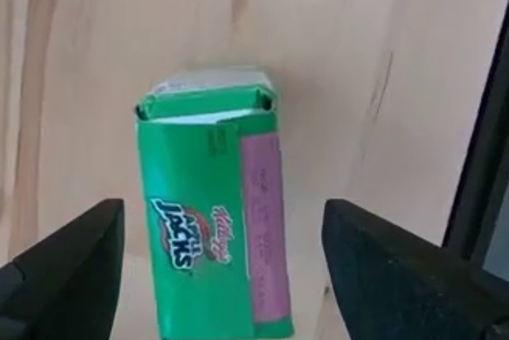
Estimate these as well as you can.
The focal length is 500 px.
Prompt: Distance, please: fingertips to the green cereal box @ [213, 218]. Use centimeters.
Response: 2.8 centimetres

